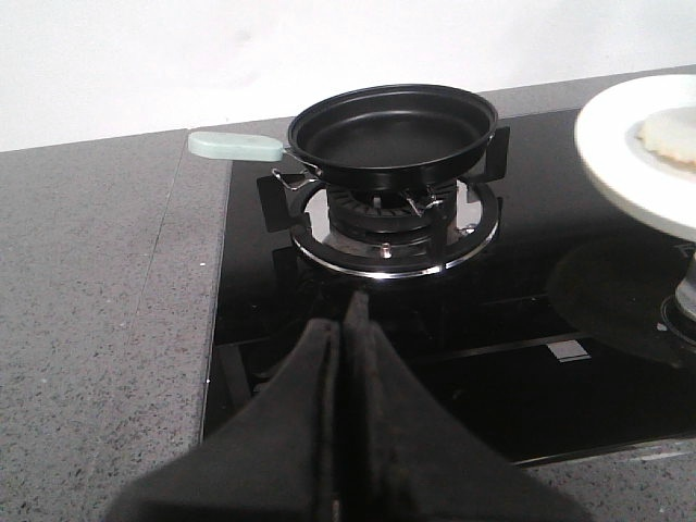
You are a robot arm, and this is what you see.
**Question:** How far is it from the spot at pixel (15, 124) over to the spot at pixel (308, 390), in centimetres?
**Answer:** It's about 71.3 centimetres.

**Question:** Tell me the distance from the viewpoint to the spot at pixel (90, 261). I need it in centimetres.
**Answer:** About 46.0 centimetres.

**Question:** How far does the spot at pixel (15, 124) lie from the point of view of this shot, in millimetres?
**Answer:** Estimated at 654 millimetres.

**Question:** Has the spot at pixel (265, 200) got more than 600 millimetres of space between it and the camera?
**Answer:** No.

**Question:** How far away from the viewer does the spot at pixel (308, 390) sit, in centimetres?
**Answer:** It's 8.6 centimetres away.

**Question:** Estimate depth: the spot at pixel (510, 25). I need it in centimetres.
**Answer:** I'd say 66.9 centimetres.

